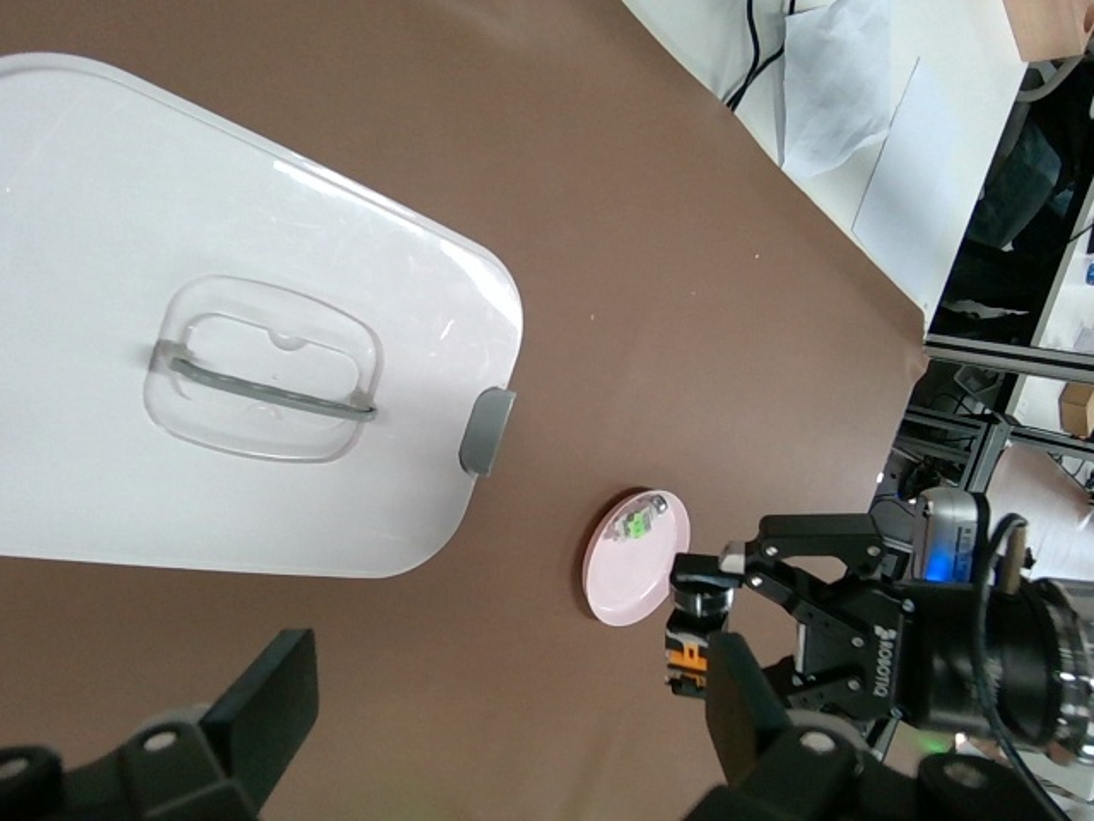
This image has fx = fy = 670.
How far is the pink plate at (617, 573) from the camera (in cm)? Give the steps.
Actual size: about 18.0 cm
Opposite edges: (605, 623), (660, 492)
Apparent size = sqrt((660 - 605)^2 + (623 - 492)^2) = 142 px
Depth = focal length * actual size / apparent size = 670 * 18.0 / 142 = 84.9 cm
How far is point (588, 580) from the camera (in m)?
0.80
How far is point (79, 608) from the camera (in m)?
0.48
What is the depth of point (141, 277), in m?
0.32
